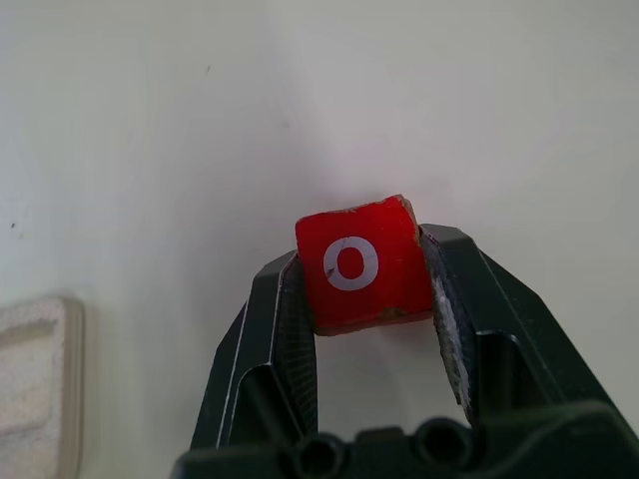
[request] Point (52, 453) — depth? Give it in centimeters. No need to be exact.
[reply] 11 cm.
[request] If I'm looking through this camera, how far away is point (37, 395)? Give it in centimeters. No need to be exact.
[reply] 12 cm.
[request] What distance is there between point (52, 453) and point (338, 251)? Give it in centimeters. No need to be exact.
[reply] 10 cm.
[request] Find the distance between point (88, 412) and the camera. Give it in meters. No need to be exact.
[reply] 0.12 m.
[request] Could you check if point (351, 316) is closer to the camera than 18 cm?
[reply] Yes.
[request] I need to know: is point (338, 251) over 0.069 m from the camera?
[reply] Yes.
